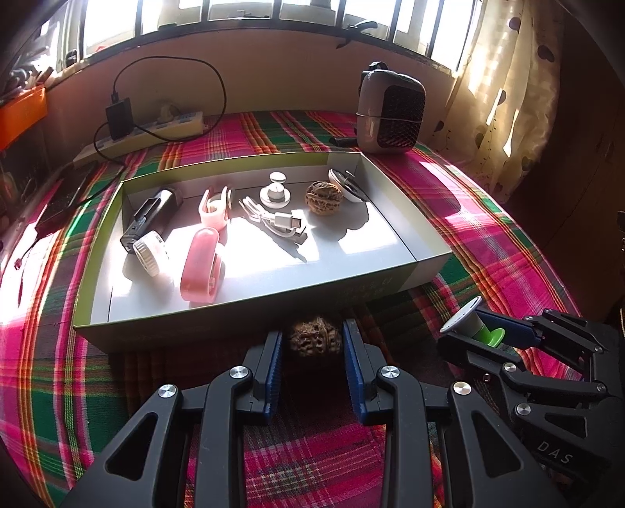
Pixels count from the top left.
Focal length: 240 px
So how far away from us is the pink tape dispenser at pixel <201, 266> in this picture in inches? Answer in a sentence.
I'd estimate 5.1 inches.
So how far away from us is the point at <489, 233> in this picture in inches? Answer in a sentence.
I'd estimate 9.6 inches.
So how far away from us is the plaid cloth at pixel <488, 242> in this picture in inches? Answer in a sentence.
I'd estimate 9.1 inches.
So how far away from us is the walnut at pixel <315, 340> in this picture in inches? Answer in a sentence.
I'd estimate 4.2 inches.
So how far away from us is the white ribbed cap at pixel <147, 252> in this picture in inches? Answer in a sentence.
I'd estimate 5.0 inches.
